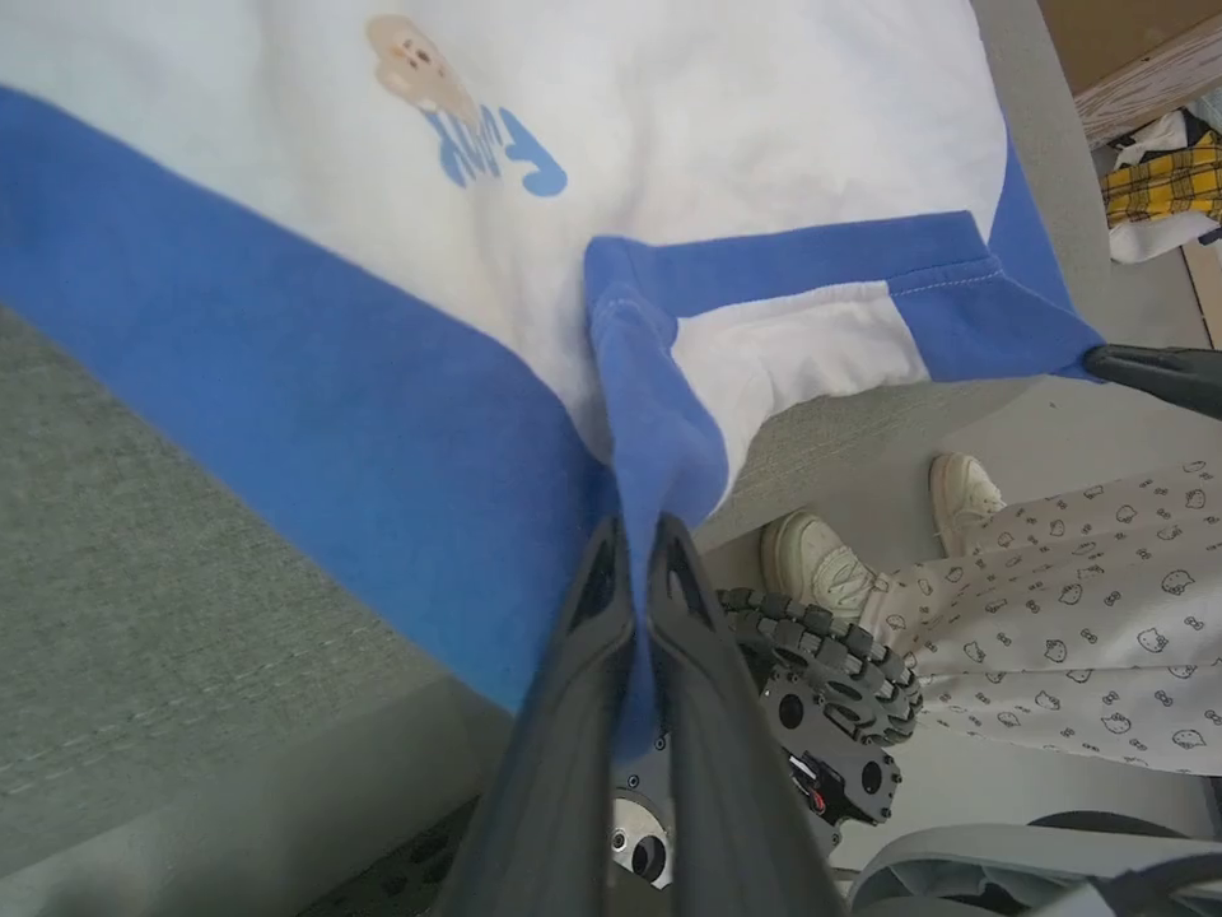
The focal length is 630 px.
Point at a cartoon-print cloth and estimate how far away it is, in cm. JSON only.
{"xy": [1161, 625], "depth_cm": 42.0}
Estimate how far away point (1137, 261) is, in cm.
123.1
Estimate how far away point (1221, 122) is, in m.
0.931
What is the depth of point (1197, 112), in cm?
95.1
